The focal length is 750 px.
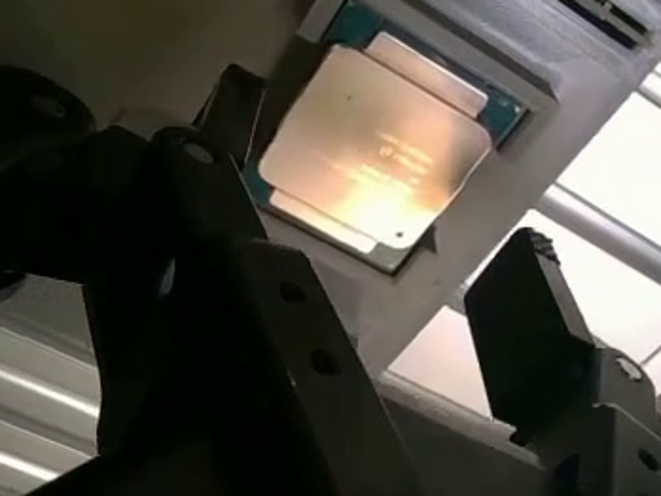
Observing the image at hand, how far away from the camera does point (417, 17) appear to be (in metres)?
0.152

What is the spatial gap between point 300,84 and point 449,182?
4.0 centimetres

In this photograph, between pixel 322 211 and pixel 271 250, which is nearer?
pixel 271 250

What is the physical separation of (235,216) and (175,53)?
8.2 centimetres

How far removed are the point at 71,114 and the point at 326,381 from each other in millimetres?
55

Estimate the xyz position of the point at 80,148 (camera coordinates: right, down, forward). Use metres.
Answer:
(-0.034, -0.014, 0.103)

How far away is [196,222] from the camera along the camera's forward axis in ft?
0.313

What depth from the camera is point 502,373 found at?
13.5cm

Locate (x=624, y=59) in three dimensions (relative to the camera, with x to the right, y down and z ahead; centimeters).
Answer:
(5.8, -3.7, 14.3)

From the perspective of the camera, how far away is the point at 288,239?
0.182 m

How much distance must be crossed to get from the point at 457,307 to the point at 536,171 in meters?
0.053

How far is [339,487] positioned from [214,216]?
44 mm

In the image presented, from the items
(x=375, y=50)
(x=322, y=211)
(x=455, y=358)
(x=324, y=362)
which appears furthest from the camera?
(x=455, y=358)

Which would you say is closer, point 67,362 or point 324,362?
point 324,362

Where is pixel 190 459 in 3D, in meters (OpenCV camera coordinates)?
(-0.013, 0.020, 0.074)

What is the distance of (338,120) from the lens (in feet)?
0.527

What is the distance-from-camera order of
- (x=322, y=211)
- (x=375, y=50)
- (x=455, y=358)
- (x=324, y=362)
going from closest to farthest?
(x=324, y=362)
(x=375, y=50)
(x=322, y=211)
(x=455, y=358)

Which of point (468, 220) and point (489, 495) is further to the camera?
point (468, 220)

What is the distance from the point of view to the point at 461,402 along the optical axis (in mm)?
241

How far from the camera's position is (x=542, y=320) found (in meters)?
0.131

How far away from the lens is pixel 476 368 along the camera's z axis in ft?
0.761

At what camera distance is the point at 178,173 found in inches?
4.07

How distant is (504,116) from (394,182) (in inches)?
1.12
